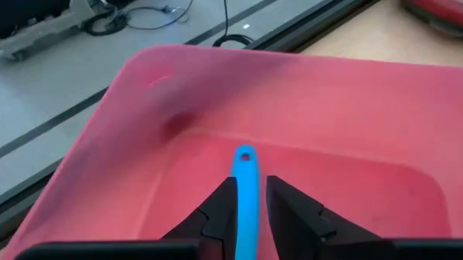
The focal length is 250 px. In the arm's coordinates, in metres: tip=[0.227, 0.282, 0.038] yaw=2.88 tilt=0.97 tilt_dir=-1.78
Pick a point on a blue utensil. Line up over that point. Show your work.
Blue utensil: at (245, 167)
Going straight down, the gripper lands at: (250, 210)
Gap right in the picture ≈ -0.002 m
Gap up in the picture ≈ 0.026 m
Picture right, in the arm's axes = (cos(yaw), sin(yaw)) = (cos(2.88), sin(2.88)) = (-0.966, 0.259)
Picture up, in the arm's axes = (-sin(yaw), cos(yaw)) = (-0.259, -0.966)
Move = gap right · picture right + gap up · picture up = -0.002 · (-0.966, 0.259) + 0.026 · (-0.259, -0.966) = (-0.005, -0.026) m
Target = tip + move = (0.227, 0.282) + (-0.005, -0.026) = (0.222, 0.256) m
Length of the move = √((-0.005)² + (-0.026)²) = 0.026 m
Lined up to begin with (within 0.02 m)? 0.026 ≥ 0.02, so no
